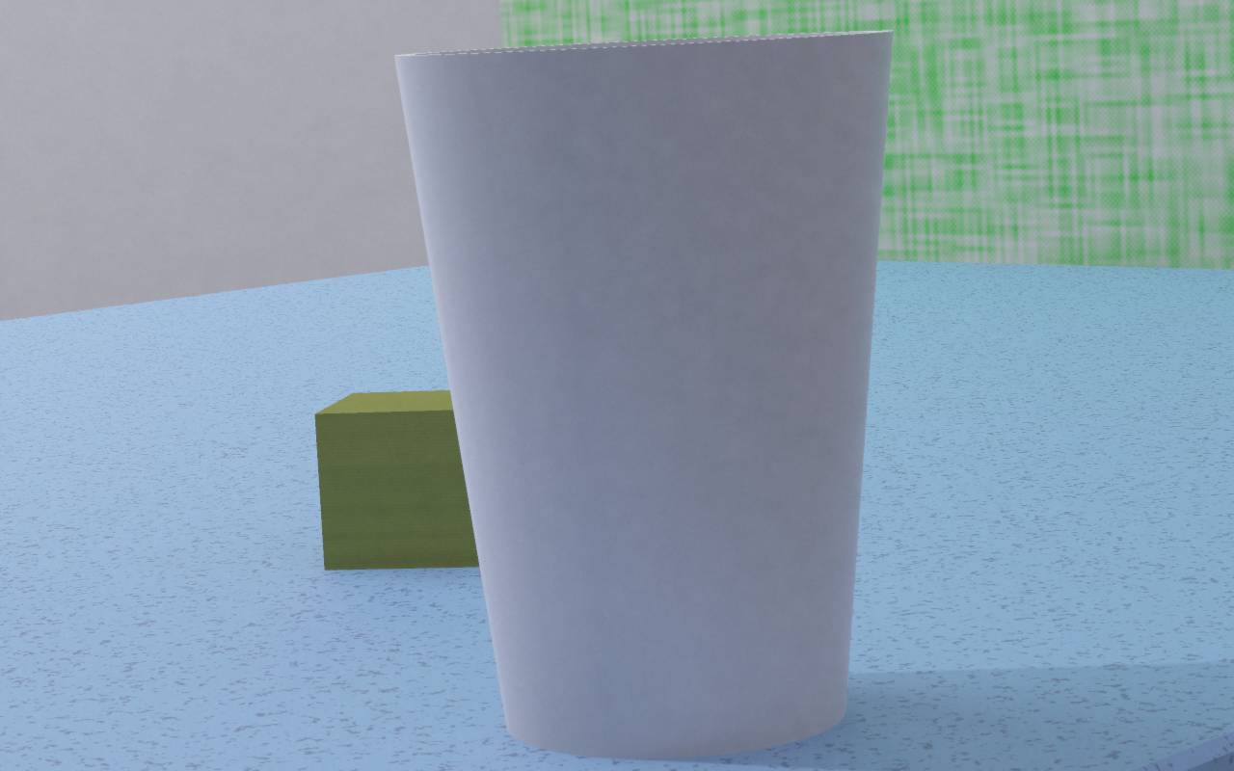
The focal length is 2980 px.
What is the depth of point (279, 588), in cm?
58.2
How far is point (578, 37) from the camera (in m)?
1.35
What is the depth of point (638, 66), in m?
0.41
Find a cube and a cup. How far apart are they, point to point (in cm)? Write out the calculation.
Cube: pixel (392, 483), depth ≈ 59.4 cm
Cup: pixel (659, 371), depth ≈ 42.0 cm
Gap across the image ≈ 5.5 cm
Depth gap = 59.4 - 42.0 = 17.4 cm
Distance = sqrt(gap across the image^2 + depth gap^2) = sqrt(5.5^2 + 17.4^2) = 18.2 cm
